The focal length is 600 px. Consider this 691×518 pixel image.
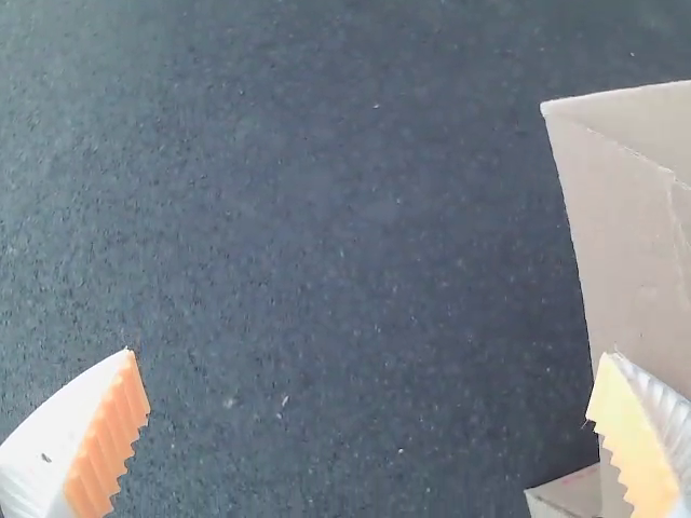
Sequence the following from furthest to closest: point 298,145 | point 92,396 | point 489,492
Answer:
point 298,145 > point 489,492 > point 92,396

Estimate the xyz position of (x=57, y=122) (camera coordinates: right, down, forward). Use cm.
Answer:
(-19.0, -8.9, 30.1)

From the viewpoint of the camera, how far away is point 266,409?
258mm

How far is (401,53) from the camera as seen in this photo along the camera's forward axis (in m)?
0.305

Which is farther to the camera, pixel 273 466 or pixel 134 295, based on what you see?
pixel 134 295

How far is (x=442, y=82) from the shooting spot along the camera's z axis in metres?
0.299

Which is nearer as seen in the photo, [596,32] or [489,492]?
[489,492]

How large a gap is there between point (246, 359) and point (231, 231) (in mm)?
62

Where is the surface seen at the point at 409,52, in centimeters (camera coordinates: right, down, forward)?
(2.0, -11.8, 30.5)

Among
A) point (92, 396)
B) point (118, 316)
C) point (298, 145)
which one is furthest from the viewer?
point (298, 145)

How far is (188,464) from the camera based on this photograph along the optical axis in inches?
9.91

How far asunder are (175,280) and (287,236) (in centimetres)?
5.9

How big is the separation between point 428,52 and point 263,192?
11.7 centimetres

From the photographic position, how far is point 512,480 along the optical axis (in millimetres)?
247

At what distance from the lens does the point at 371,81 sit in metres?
0.300

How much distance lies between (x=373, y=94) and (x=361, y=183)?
2.03 inches

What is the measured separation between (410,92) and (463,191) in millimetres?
61

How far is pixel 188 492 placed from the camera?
0.248 m

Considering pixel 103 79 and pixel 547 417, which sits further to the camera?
pixel 103 79

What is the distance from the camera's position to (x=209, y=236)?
0.280 meters

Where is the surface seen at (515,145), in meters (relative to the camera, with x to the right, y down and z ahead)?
(0.072, -0.063, 0.289)

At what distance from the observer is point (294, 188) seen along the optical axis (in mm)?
285

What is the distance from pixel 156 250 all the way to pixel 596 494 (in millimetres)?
237
